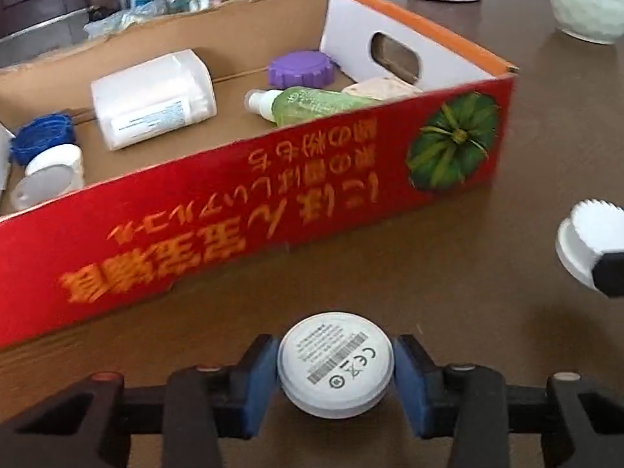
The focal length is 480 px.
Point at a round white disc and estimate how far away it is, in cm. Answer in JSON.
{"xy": [333, 366], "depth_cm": 14.4}
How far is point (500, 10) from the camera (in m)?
0.56
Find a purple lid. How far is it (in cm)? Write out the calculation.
Location: (301, 69)
Endpoints: (268, 70), (333, 69)
Apparent size = √((333 - 268)² + (70 - 69)²) = 65 px
True size ≈ 5.2 cm
Distance = focal length × true size / apparent size = 480 × 5.2 / 65 = 38.4 cm
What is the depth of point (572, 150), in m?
0.30
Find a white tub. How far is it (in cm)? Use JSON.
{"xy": [152, 98], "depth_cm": 30.4}
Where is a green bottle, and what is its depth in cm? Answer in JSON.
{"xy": [314, 102], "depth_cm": 27.8}
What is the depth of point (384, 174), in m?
0.23
